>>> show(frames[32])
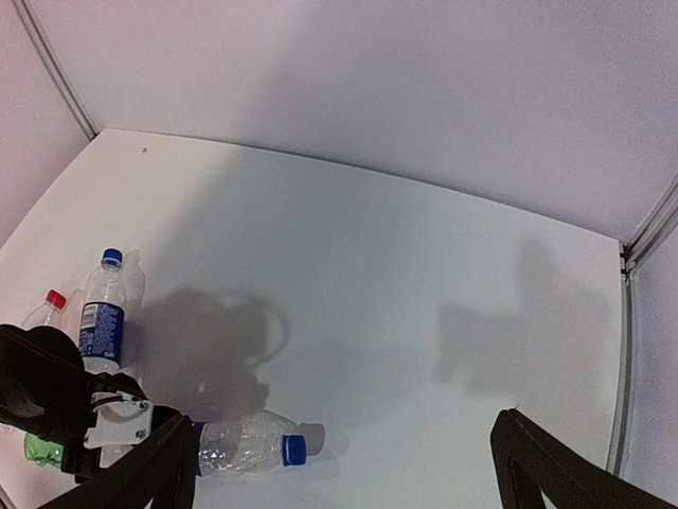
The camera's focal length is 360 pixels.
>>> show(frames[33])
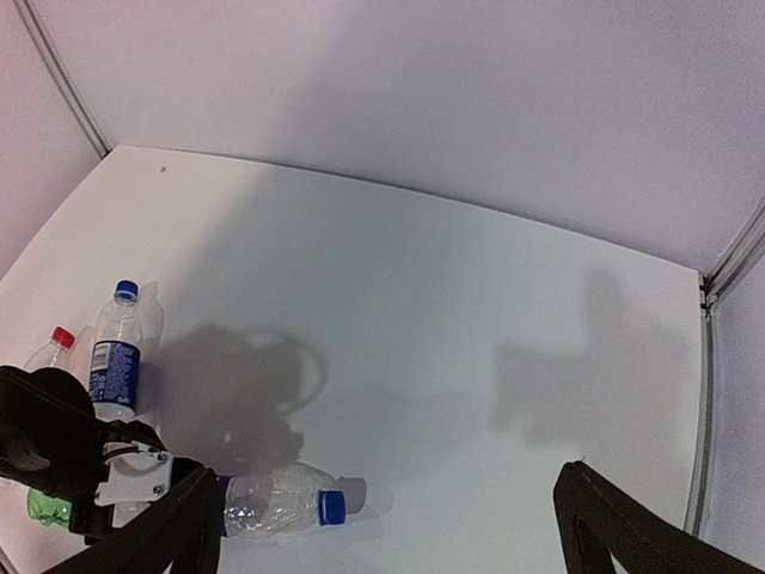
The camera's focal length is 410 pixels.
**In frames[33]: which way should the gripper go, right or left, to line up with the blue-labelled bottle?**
Left

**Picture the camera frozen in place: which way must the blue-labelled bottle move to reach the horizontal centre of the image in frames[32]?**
Right

